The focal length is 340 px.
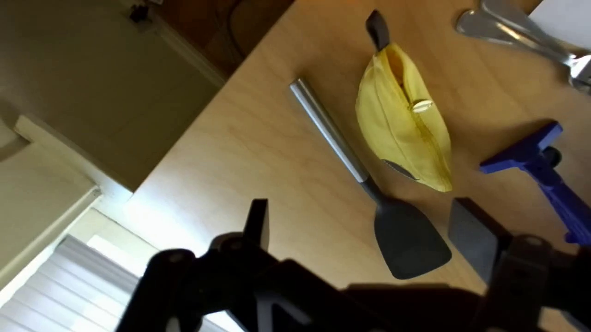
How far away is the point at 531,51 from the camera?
14.77 inches

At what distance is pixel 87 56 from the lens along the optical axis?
2.830ft

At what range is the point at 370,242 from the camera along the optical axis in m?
0.546

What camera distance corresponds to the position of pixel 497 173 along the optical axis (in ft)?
1.515

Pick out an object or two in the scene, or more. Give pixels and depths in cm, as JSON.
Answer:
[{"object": "yellow banana-shaped pouch", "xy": [404, 120], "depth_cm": 38.0}]

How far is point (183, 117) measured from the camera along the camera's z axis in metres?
0.941

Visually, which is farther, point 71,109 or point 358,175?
point 71,109

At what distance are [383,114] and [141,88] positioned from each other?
753mm

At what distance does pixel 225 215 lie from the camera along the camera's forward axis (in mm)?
546

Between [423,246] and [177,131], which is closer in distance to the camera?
[423,246]

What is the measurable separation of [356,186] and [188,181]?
0.253 meters

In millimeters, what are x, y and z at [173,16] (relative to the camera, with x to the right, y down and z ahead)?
(-407, -500, 1120)

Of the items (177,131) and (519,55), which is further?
(177,131)

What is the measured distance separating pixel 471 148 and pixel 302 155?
0.224m

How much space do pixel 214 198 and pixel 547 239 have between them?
0.513 m

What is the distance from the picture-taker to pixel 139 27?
1.035 metres

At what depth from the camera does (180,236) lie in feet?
1.923

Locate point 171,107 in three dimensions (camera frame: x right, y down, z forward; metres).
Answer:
(-0.346, -0.167, 0.937)
